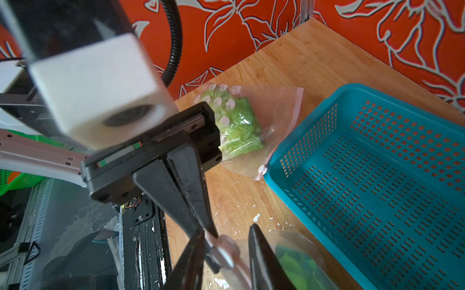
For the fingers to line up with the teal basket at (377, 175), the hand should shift 30.7 centimetres to the right.
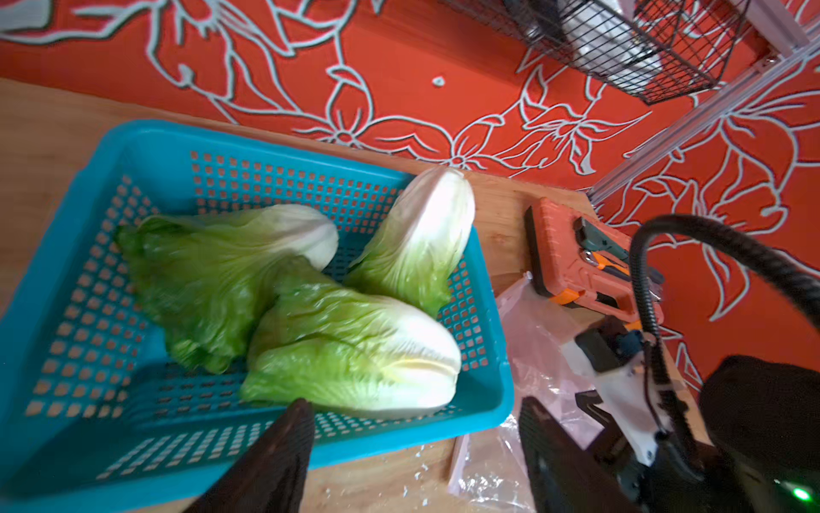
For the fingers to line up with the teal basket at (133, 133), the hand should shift 22.7 centimetres to the left.
